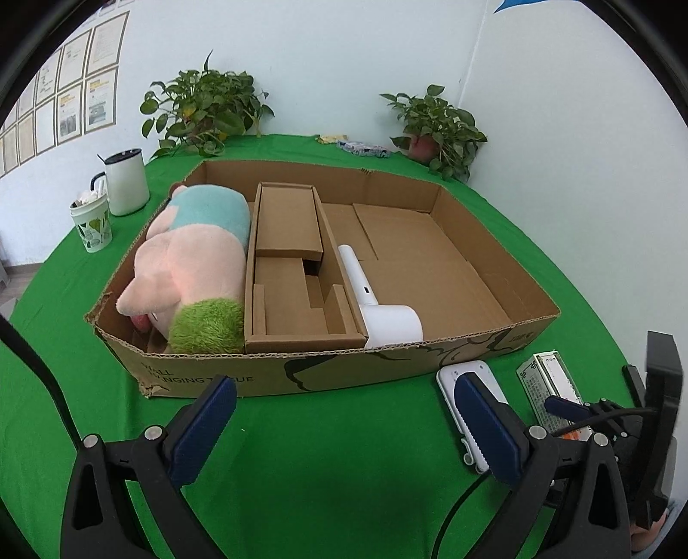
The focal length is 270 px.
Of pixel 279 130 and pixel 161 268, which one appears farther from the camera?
pixel 279 130

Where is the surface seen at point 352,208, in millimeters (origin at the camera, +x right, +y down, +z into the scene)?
(16, -184, 532)

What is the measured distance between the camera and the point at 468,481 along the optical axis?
19.8 cm

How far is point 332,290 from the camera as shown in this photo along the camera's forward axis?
0.241 metres

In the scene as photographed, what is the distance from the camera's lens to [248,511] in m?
0.149

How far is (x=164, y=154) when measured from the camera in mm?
739

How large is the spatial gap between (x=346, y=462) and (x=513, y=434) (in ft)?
0.589

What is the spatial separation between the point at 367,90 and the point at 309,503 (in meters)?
1.485

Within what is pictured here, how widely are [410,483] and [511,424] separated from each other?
0.180 m

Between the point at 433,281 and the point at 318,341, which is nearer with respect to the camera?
the point at 318,341

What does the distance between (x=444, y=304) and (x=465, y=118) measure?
1133 mm

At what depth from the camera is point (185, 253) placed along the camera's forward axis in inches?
7.41

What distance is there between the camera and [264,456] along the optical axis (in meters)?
0.188

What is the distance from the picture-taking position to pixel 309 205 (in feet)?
1.190

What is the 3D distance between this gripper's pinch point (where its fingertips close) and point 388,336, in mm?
112

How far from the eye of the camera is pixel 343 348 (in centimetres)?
20.3

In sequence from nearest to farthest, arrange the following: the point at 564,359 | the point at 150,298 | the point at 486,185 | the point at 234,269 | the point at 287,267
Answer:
the point at 150,298 < the point at 234,269 < the point at 287,267 < the point at 564,359 < the point at 486,185

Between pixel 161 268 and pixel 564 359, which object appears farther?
pixel 564 359

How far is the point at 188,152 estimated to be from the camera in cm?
76.6

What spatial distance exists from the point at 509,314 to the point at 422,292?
0.162m

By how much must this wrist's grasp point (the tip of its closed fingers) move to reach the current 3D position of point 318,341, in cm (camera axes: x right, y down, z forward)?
(-1.9, -0.1, 6.4)

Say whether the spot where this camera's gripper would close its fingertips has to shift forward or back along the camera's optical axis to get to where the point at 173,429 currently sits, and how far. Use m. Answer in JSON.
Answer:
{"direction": "back", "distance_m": 0.066}

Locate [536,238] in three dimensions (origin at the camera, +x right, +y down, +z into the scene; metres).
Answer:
(0.699, -0.211, 0.763)

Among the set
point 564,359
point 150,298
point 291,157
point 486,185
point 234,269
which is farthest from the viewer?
point 486,185

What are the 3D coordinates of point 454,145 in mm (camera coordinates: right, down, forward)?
(490, -672, 972)

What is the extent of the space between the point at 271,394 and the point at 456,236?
0.464 meters

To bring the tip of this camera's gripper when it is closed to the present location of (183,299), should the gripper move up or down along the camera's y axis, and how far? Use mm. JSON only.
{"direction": "up", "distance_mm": 32}
